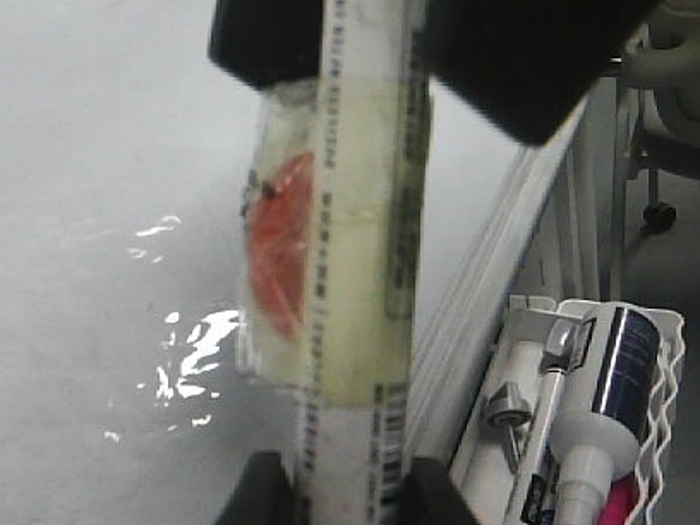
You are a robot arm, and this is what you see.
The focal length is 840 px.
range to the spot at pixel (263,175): 119 mm
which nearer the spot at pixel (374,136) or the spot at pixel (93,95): the spot at pixel (374,136)
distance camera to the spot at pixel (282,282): 114 mm
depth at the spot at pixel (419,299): 274 mm
